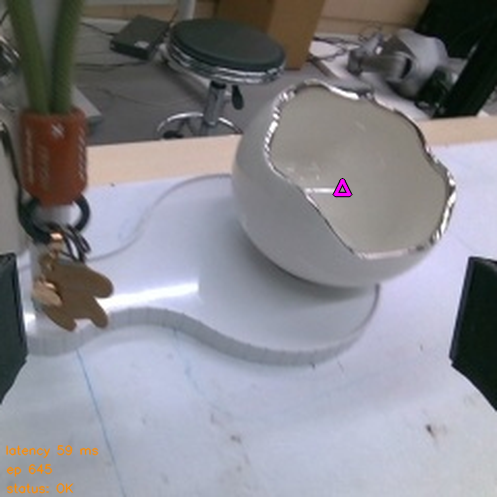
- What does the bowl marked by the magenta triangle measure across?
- approx. 124mm
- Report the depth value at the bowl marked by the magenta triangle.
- approx. 322mm
